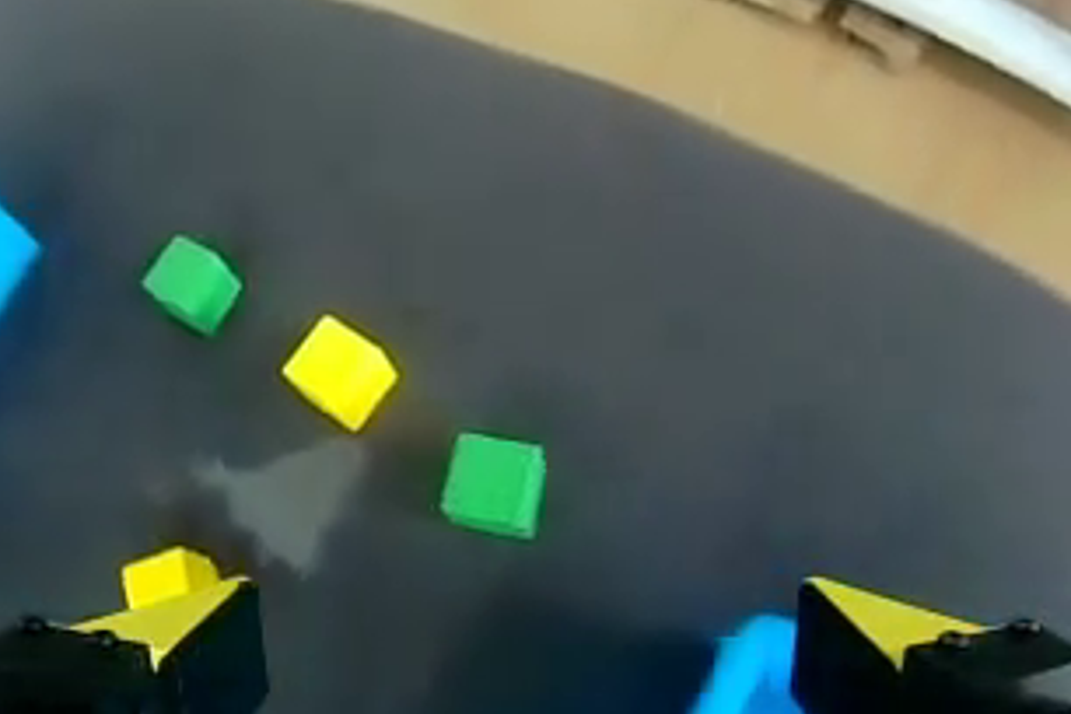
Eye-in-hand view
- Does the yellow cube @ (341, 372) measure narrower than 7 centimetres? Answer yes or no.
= Yes.
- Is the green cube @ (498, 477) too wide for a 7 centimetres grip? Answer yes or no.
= No.
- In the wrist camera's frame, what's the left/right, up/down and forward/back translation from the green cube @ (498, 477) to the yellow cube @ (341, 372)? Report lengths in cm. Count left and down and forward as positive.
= (6.2, -3.6, 1.9)
